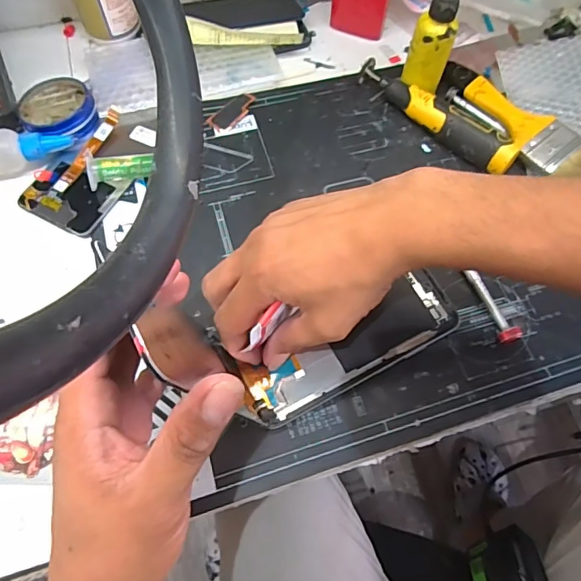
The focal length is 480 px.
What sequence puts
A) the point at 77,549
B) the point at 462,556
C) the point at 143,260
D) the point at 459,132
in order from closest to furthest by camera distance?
the point at 143,260
the point at 77,549
the point at 459,132
the point at 462,556

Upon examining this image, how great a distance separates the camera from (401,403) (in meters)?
0.341

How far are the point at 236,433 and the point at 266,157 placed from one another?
233 millimetres

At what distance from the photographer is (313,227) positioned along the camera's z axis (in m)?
0.279

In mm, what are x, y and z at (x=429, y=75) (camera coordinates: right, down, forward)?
(123, -192, 412)

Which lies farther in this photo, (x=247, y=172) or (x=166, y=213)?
(x=247, y=172)

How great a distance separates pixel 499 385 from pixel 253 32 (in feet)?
1.226

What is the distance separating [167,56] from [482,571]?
589 mm

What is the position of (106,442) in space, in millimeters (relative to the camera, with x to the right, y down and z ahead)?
(-82, 67, 220)

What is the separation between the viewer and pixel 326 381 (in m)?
0.338

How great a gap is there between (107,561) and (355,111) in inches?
15.36

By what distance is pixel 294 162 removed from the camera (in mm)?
418

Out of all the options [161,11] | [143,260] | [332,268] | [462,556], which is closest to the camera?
[143,260]

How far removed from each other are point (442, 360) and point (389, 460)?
0.767 m

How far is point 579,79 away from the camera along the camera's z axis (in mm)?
420

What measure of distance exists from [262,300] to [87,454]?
0.397ft

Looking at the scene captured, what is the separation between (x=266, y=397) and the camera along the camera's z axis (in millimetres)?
334

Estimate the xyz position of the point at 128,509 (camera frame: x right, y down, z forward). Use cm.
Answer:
(-6.7, 9.1, 20.7)

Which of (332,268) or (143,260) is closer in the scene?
(143,260)

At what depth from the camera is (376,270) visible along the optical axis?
26.7 centimetres

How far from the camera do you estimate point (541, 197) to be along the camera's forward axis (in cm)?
23.6

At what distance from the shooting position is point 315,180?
0.411m

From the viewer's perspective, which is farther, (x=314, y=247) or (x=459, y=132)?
(x=459, y=132)
